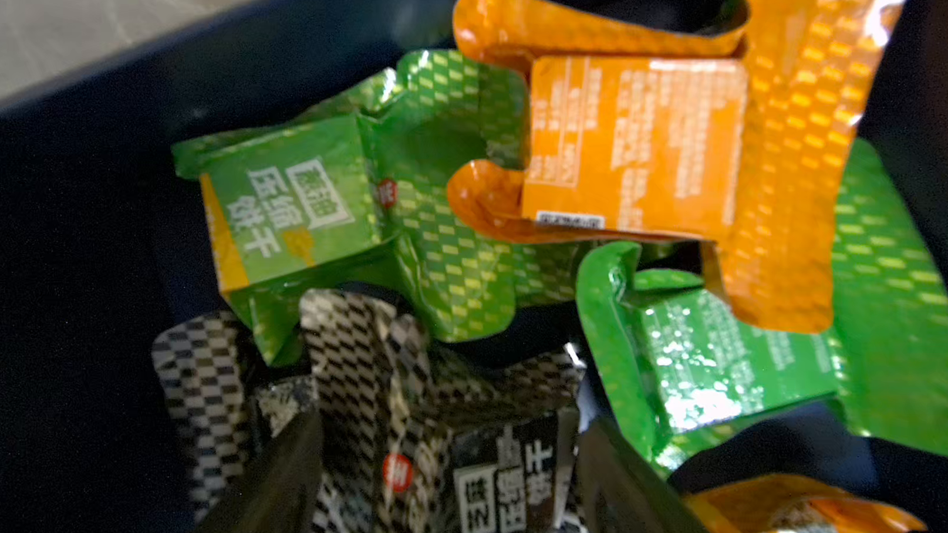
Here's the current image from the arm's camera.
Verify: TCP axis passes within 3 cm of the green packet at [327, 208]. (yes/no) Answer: No
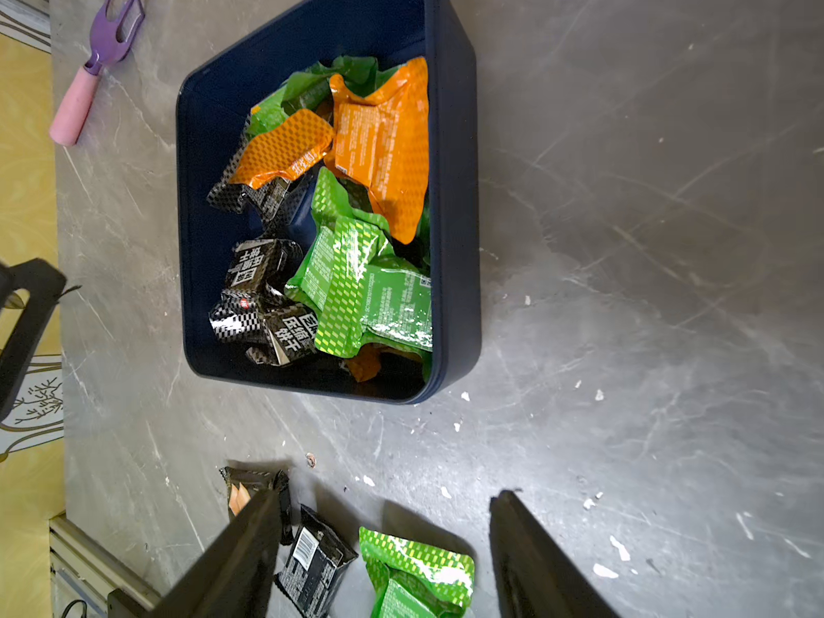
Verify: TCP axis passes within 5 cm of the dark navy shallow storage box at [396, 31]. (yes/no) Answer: No
